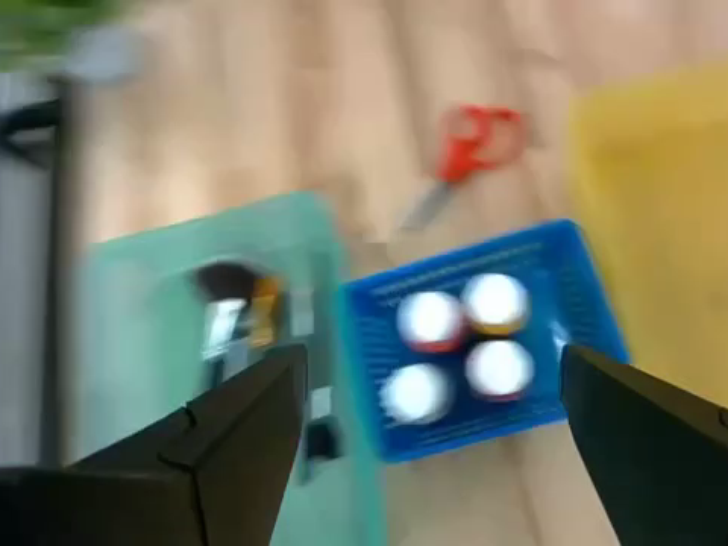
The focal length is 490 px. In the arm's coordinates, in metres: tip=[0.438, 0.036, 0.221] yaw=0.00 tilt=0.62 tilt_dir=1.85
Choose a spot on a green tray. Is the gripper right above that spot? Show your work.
Green tray: pixel (138, 370)
Where the gripper would land: (473, 386)
Gap right in the image ≈ -0.263 m
Gap up in the image ≈ 0.014 m
Image right, in the arm's axes = (cos(yaw), sin(yaw)) = (cos(0.00), sin(0.00)) = (1.000, 0.000)
Image up, in the arm's axes = (-sin(yaw), cos(yaw)) = (0.000, 1.000)
Move = gap right * image right + gap up * image up = -0.263 * (1.000, 0.000) + 0.014 * (0.000, 1.000) = (-0.263, 0.014) m
New position = tip + move = (0.438, 0.036) + (-0.263, 0.014) = (0.175, 0.050) m
Distance to move = sqrt((-0.263)^2 + 0.014^2) = 0.263 m
Lined up (within 0.02 m)? 0.263 >= 0.02, so no
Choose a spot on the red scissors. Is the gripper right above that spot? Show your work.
Red scissors: pixel (483, 128)
Where the gripper would land: (473, 386)
Gap right in the image ≈ 0.015 m
Gap up in the image ≈ 0.196 m
Image right, in the arm's axes = (cos(yaw), sin(yaw)) = (cos(0.00), sin(0.00)) = (1.000, 0.000)
Image up, in the arm's axes = (-sin(yaw), cos(yaw)) = (0.000, 1.000)
Move = gap right * image right + gap up * image up = 0.015 * (1.000, 0.000) + 0.196 * (0.000, 1.000) = (0.015, 0.196) m
New position = tip + move = (0.438, 0.036) + (0.015, 0.196) = (0.453, 0.232) m
Distance to move = sqrt(0.015^2 + 0.196^2) = 0.197 m
Lined up (within 0.02 m)? 0.197 >= 0.02, so no
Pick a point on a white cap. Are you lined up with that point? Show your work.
White cap: pixel (499, 364)
Where the gripper would land: (473, 386)
Gap right in the image ≈ 0.016 m
Gap up in the image ≈ 0.008 m
Image right, in the arm's axes = (cos(yaw), sin(yaw)) = (cos(0.00), sin(0.00)) = (1.000, 0.000)
Image up, in the arm's axes = (-sin(yaw), cos(yaw)) = (0.000, 1.000)
Move = gap right * image right + gap up * image up = 0.016 * (1.000, 0.000) + 0.008 * (0.000, 1.000) = (0.016, 0.008) m
New position = tip + move = (0.438, 0.036) + (0.016, 0.008) = (0.454, 0.044) m
Distance to move = sqrt(0.016^2 + 0.008^2) = 0.018 m
Lined up (within 0.02 m)? 0.018 < 0.02, so yes
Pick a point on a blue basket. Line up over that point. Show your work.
Blue basket: pixel (540, 252)
Where the gripper would land: (473, 386)
Gap right in the image ≈ 0.048 m
Gap up in the image ≈ 0.087 m
Image right, in the arm's axes = (cos(yaw), sin(yaw)) = (cos(0.00), sin(0.00)) = (1.000, 0.000)
Image up, in the arm's axes = (-sin(yaw), cos(yaw)) = (0.000, 1.000)
Move = gap right * image right + gap up * image up = 0.048 * (1.000, 0.000) + 0.087 * (0.000, 1.000) = (0.048, 0.087) m
New position = tip + move = (0.438, 0.036) + (0.048, 0.087) = (0.486, 0.123) m
Distance to move = sqrt(0.048^2 + 0.087^2) = 0.099 m
Lined up before moving (within 0.02 m)? 0.099 >= 0.02, so no
